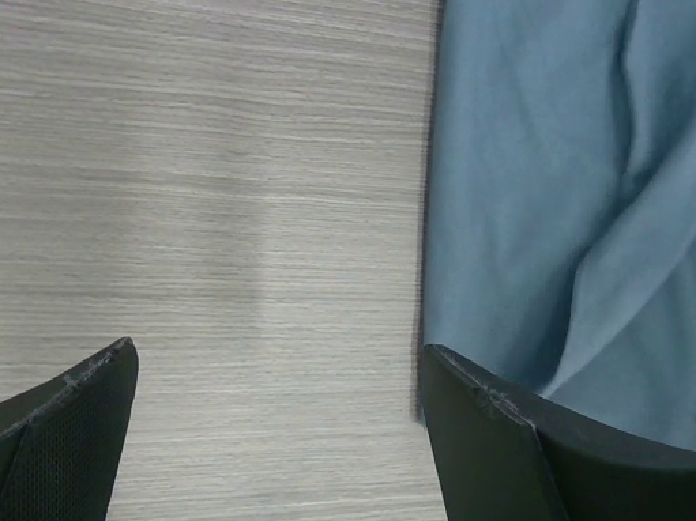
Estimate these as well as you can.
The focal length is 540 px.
[request] In a straight line, how far is the slate blue-grey cloth t-shirt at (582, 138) from the fingertips? Reply in plain English.
[reply] The distance separating the slate blue-grey cloth t-shirt from the fingertips is 32.0 cm.
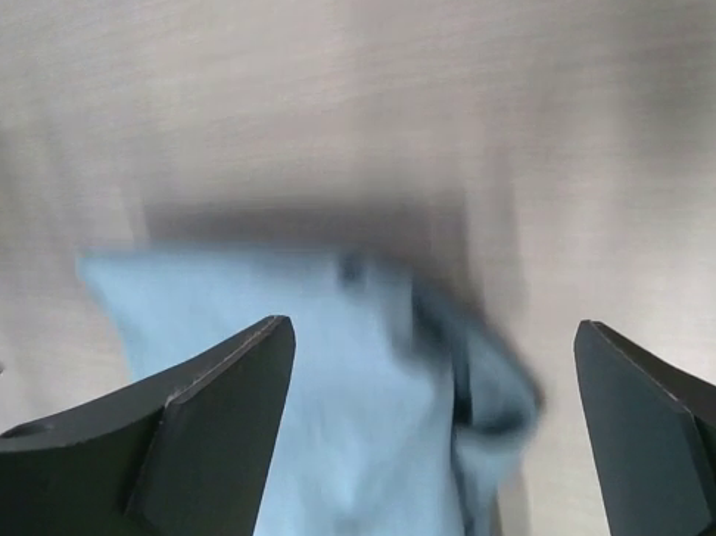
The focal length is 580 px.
[request] In a straight line, how far is the cloth at (411, 415) from the fingertips? Reply in plain English.
[reply] The distance separating the cloth at (411, 415) from the fingertips is 11.1 cm.
